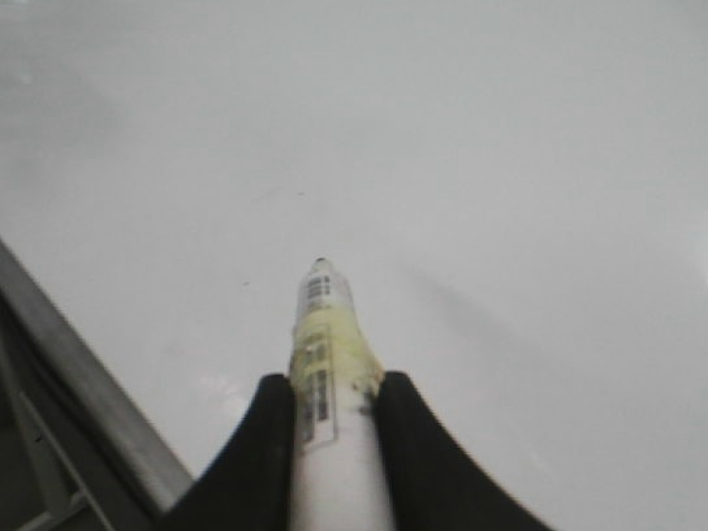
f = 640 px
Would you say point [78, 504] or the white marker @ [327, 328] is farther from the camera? Point [78, 504].
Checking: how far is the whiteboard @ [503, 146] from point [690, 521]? 0.168 m.
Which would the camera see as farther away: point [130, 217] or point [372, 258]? Point [130, 217].
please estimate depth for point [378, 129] 0.332 m.
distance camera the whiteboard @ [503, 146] 0.301 m.
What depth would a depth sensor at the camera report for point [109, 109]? 0.428 m.
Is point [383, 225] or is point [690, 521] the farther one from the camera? Point [383, 225].
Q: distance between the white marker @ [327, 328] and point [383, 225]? 0.184 m.
